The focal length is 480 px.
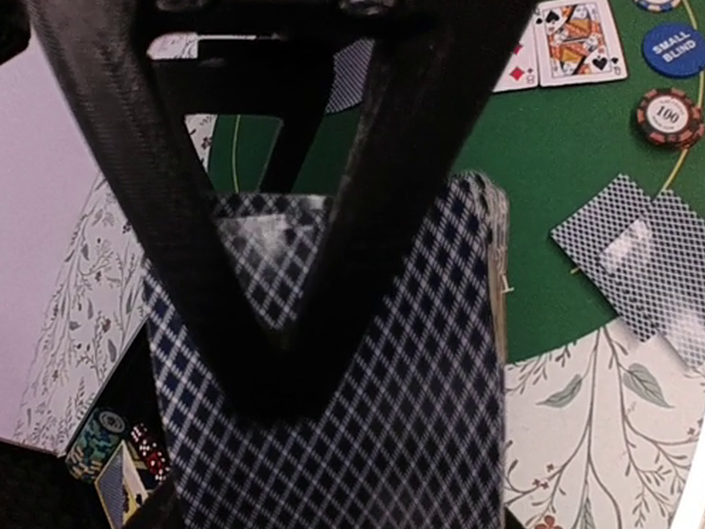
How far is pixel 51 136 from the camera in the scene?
539 mm

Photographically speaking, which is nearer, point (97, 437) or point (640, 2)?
point (640, 2)

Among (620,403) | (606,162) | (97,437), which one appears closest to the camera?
(620,403)

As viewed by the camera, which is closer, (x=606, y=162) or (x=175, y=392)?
(x=175, y=392)

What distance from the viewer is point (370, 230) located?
0.204 feet

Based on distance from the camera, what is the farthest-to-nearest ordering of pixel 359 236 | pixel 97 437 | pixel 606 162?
pixel 97 437
pixel 606 162
pixel 359 236

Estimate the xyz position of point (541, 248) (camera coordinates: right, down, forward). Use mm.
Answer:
(112, -8, 273)

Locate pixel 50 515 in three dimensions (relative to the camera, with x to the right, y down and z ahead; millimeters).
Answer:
(-265, 230, 335)

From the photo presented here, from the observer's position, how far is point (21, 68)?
1.578 ft

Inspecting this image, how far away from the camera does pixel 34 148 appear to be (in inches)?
20.52

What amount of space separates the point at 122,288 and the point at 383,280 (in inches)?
19.32

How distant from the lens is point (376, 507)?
65 millimetres

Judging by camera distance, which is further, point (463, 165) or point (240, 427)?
point (463, 165)

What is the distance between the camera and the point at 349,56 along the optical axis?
1.330ft

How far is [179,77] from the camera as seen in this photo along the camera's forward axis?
0.134 meters

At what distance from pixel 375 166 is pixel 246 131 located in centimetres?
42.3

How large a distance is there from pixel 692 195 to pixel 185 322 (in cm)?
28.1

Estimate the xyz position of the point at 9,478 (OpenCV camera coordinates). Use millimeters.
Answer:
(-300, 196, 326)

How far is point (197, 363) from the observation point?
0.223 feet

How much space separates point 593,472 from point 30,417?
63.7 centimetres

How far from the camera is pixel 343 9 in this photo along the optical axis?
4.9 cm

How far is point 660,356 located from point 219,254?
0.249m

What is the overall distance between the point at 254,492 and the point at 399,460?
0.076ft
